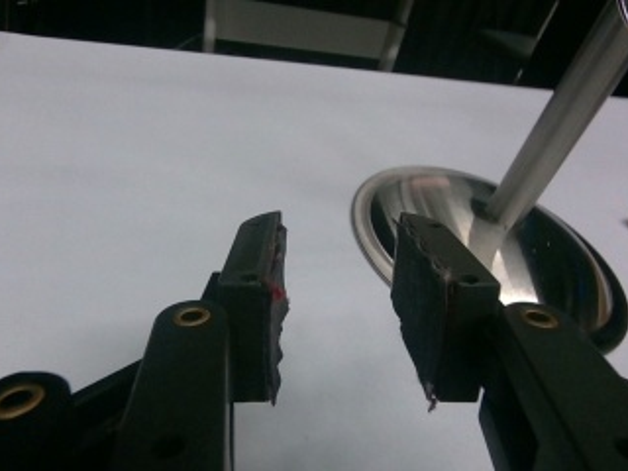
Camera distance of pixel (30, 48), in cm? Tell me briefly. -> Estimated at 30cm.
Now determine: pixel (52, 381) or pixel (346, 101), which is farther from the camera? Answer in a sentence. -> Pixel (346, 101), it's more distant.
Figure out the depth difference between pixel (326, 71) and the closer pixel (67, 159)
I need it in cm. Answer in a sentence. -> Pixel (326, 71) is farther by 18cm.
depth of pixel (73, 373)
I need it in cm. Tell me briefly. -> Somewhere near 13cm.
